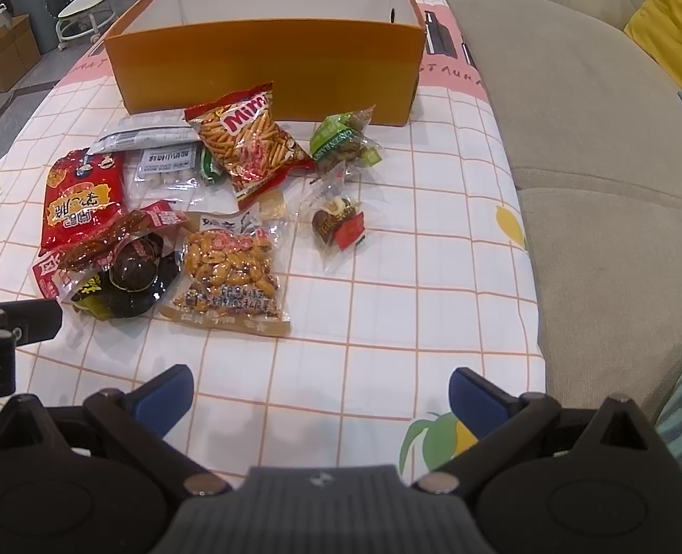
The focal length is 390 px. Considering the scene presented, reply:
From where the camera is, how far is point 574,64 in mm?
516

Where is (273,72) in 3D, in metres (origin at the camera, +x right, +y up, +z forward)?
(-0.060, 0.186, 0.324)

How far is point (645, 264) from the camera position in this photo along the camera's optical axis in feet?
1.092

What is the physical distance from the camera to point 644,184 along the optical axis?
15.43 inches

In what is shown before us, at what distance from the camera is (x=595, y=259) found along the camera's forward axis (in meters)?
0.335

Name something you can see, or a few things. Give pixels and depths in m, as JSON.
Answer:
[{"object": "open orange box", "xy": [271, 73], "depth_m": 0.325}, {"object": "small sweet packet", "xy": [337, 229], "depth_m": 0.284}, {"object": "green raisin packet", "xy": [341, 142], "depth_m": 0.308}, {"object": "orange Mimi bag", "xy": [246, 142], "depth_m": 0.298}, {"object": "peanut bag", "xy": [230, 276], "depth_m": 0.266}]

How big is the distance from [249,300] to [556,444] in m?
0.222

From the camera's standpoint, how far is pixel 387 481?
56 mm

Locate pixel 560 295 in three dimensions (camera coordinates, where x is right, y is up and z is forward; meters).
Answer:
(0.196, -0.016, 0.315)

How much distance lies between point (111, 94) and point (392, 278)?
40.7cm

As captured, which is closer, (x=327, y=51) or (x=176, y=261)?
(x=176, y=261)

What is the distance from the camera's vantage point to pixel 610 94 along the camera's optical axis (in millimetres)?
481

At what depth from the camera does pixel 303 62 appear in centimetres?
31.5

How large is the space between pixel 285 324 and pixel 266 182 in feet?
0.402

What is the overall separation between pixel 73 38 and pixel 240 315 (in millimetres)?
1729

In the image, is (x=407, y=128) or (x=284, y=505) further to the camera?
(x=407, y=128)

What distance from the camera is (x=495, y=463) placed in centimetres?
6.3

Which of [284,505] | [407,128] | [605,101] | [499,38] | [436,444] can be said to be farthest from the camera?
[499,38]
